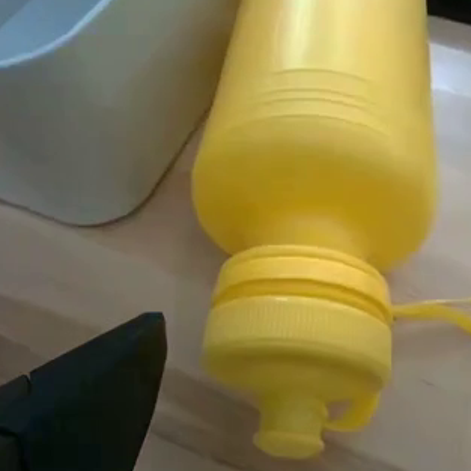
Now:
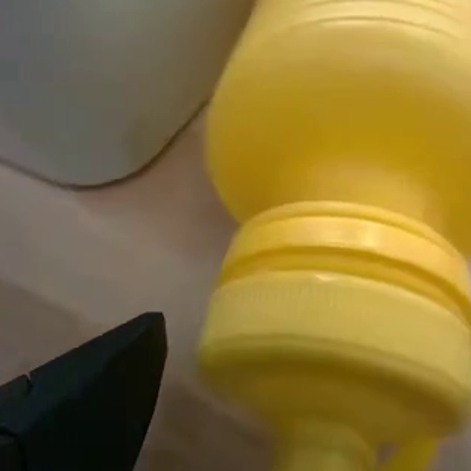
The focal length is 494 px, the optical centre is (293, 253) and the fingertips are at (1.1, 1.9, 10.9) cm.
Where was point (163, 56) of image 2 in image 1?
[149, 120]
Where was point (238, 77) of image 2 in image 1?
[211, 155]
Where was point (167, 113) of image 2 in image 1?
[156, 157]
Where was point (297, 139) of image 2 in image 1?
[261, 199]
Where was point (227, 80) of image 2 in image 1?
[204, 154]
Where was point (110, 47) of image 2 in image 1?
[111, 124]
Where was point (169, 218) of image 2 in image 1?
[166, 246]
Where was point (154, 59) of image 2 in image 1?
[143, 124]
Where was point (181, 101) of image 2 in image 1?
[166, 144]
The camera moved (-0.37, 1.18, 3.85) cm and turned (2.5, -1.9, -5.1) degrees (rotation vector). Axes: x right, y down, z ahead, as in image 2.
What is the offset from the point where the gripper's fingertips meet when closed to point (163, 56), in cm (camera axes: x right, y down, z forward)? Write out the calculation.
In image 1: (149, 120)
Lens distortion: small
Corrected for the turn = (149, 120) rotated by (-2.5, 1.9, 5.1) degrees = (179, 133)
Parallax in y = 133 - 56 = 77 px
Pixels from centre = 133 - 253 = -120 px
Depth = (focal length · move down - pixels from centre · move ahead) / parallax = (494 · 1.18 - (-120) · 3.85) / 77 = (582.92 - (-462)) / 77 = 1044.92 / 77 = 13.6 cm
Right of the camera = (x - centre x) · depth / focal length = (163 - 293) · 13.6 / 494 = -3.6 cm
Down from the camera = (y - centre y) · depth / focal length = (56 - 253) · 13.6 / 494 = -5.4 cm
From the fingertips = (right, down, depth) - fingertips = (-3.6, -5.4, 13.6) - (1.1, 1.9, 10.9) = (-4.7, -7.3, 2.7) cm
Between the fingers? no
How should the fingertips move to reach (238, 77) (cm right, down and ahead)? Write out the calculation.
In image 1: (211, 155)
Lens distortion: small
Corrected for the turn = (211, 155) rotated by (-2.5, 1.9, 5.1) degrees = (236, 172)
Parallax in y = 172 - 77 = 95 px
Pixels from centre = 172 - 253 = -81 px
Depth = (focal length · move down - pixels from centre · move ahead) / parallax = (494 · 1.18 - (-81) · 3.85) / 95 = (582.92 - (-311.85)) / 95 = 894.77 / 95 = 9.4 cm
Right of the camera = (x - centre x) · depth / focal length = (238 - 293) · 9.4 / 494 = -1.0 cm
Down from the camera = (y - centre y) · depth / focal length = (77 - 253) · 9.4 / 494 = -3.3 cm
From the fingertips = (right, down, depth) - fingertips = (-1.0, -3.3, 9.4) - (1.1, 1.9, 10.9) = (-2.1, -5.2, -1.5) cm
Between the fingers? no
